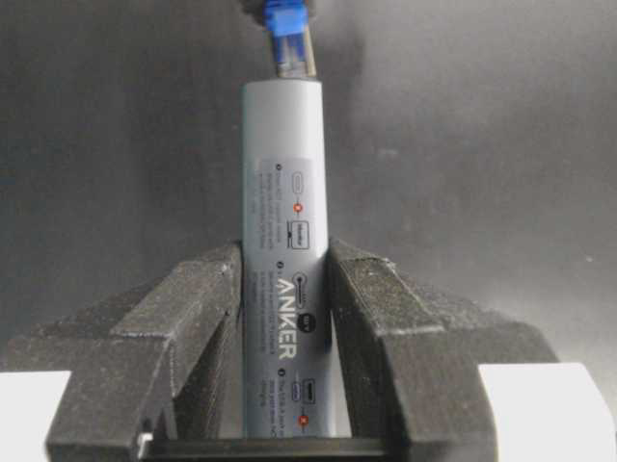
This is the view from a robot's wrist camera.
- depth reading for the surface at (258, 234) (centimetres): 15.3
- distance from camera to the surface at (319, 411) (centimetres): 14.7
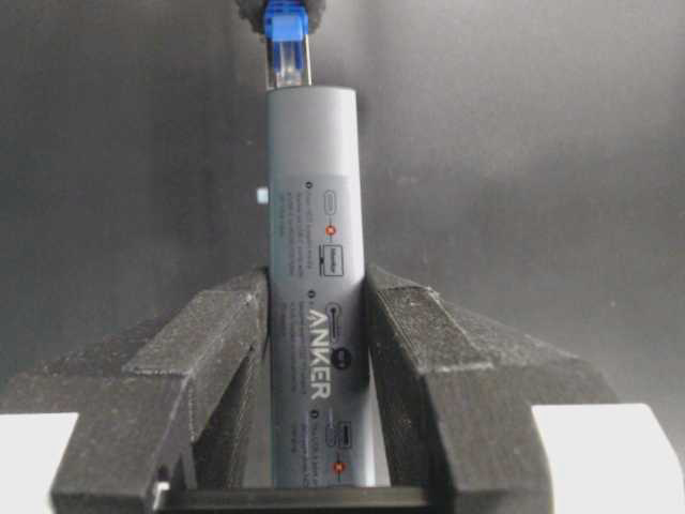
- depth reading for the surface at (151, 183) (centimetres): 22.4
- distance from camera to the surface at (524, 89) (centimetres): 23.5
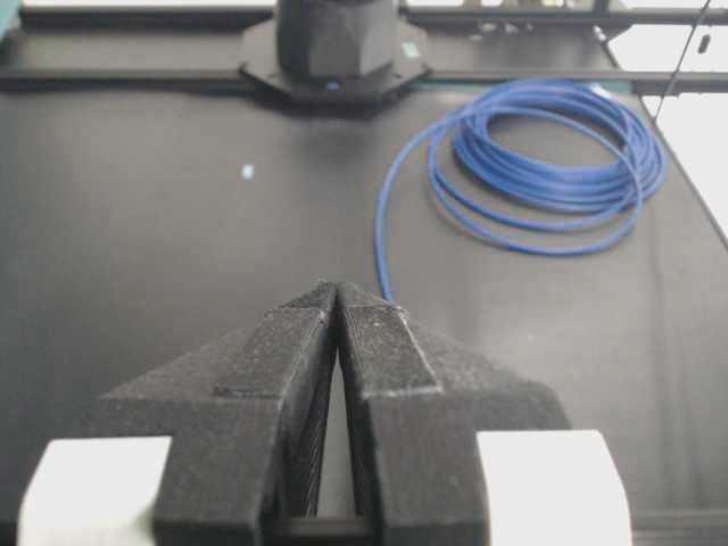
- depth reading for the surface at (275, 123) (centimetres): 57.8
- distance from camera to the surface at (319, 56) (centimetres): 54.8
